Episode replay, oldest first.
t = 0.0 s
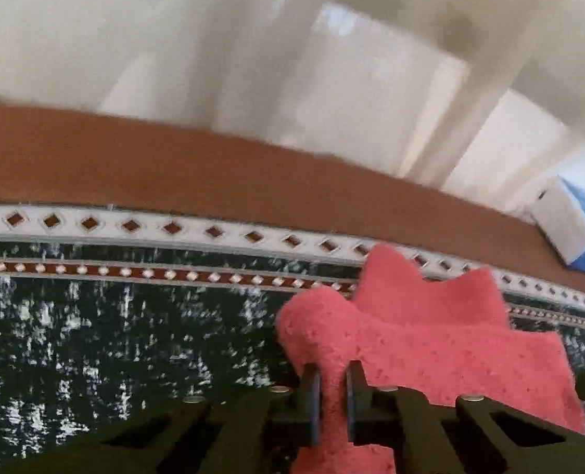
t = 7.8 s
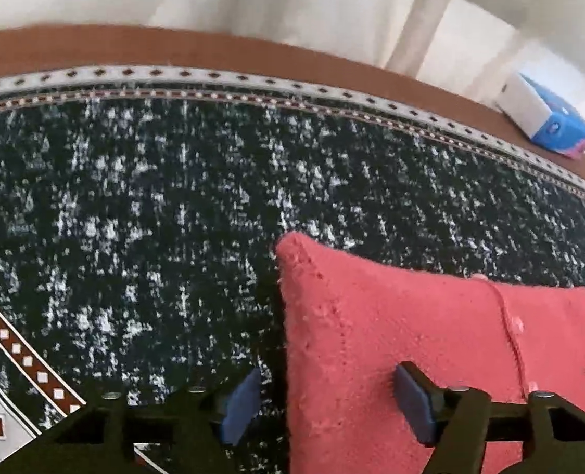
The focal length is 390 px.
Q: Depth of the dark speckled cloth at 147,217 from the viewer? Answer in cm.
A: 20.2cm
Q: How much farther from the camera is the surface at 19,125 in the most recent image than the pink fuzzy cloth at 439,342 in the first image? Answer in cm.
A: 3.0cm
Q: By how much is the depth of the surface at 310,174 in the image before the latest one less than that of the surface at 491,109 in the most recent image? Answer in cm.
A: 16.2cm
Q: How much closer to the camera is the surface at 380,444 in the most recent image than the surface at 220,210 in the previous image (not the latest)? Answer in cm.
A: 10.8cm
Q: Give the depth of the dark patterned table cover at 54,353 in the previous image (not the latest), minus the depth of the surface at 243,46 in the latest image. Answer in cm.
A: -20.6cm
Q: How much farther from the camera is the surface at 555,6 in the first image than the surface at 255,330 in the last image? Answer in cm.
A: 2.8cm
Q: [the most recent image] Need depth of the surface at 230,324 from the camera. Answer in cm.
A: 18.0cm
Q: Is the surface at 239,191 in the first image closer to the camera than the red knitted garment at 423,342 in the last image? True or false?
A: false
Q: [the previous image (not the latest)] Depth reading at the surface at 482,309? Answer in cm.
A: 21.9cm
